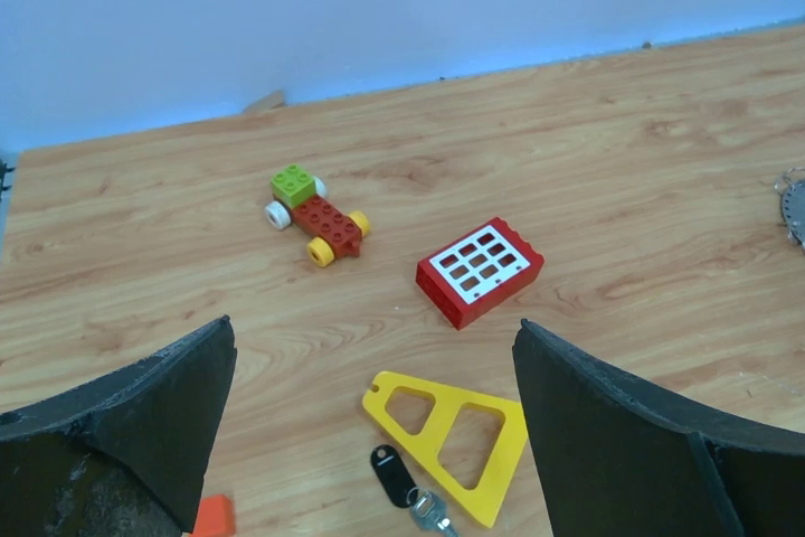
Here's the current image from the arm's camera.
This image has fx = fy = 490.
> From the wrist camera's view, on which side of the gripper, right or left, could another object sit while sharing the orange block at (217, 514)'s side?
Left.
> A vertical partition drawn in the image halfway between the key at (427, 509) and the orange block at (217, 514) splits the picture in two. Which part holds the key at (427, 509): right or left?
Right.
